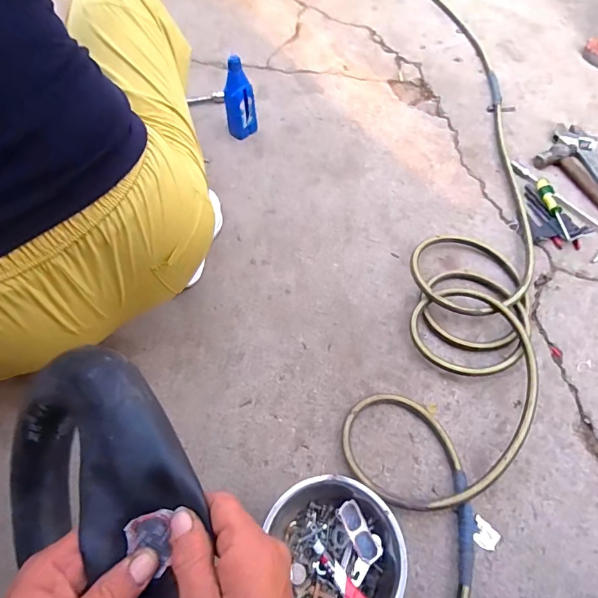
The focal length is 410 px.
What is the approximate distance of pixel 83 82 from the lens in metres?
0.424

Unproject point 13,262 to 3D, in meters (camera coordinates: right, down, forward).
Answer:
(-0.288, -0.037, 0.419)

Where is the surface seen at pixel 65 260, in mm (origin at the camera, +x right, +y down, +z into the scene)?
(-257, -43, 455)

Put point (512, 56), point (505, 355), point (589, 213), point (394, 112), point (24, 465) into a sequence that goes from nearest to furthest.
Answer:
point (24, 465) → point (505, 355) → point (589, 213) → point (394, 112) → point (512, 56)

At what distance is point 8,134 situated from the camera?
0.383m

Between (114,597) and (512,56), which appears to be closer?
(114,597)

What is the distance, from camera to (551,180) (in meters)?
0.952

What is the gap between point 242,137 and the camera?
3.407ft

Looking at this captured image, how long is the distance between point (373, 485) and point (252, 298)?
38.7 centimetres

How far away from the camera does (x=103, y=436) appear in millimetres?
276

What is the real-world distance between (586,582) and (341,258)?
2.063 ft

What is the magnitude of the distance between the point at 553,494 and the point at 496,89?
0.998 m

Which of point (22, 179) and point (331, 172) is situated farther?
point (331, 172)

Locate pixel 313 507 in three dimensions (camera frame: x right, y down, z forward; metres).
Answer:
(0.021, 0.300, 0.598)

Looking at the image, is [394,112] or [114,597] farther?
[394,112]

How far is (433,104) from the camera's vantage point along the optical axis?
111.4cm

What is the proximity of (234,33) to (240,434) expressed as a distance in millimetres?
1218

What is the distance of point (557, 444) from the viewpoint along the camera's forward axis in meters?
0.664

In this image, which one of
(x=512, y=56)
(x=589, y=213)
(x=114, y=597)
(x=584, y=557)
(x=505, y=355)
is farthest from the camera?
(x=512, y=56)

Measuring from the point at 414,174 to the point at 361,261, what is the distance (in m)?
0.291

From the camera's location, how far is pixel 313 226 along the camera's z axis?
89.3 cm

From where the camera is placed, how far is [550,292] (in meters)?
0.812

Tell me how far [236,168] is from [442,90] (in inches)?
24.65
